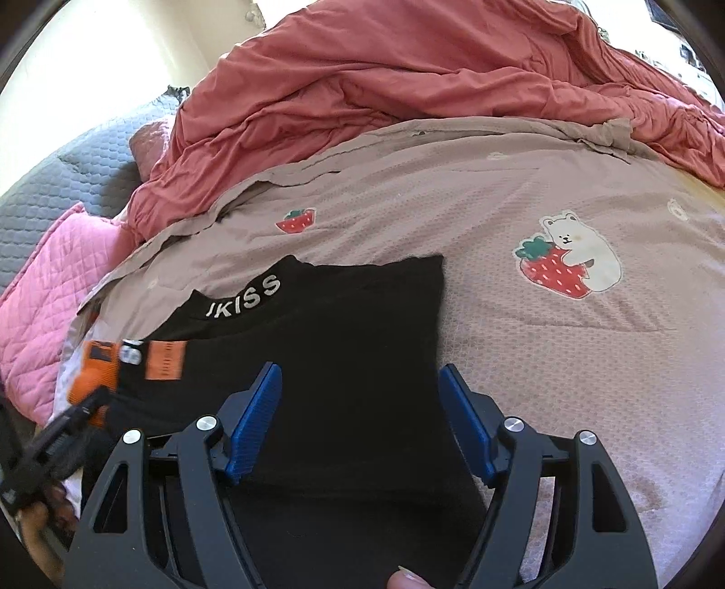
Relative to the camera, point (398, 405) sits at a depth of 14.8 centimeters.
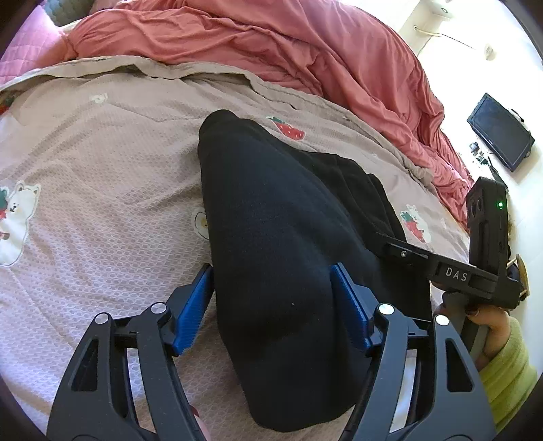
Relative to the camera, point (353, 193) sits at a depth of 20.6 centimeters.
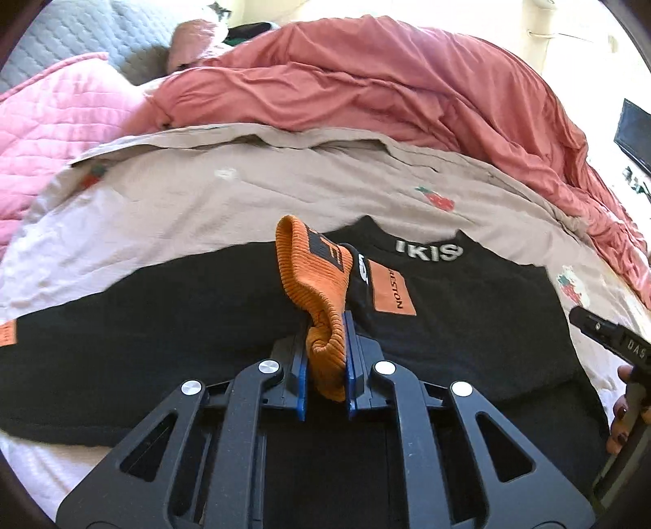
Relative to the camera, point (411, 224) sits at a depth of 29.8 centimeters.
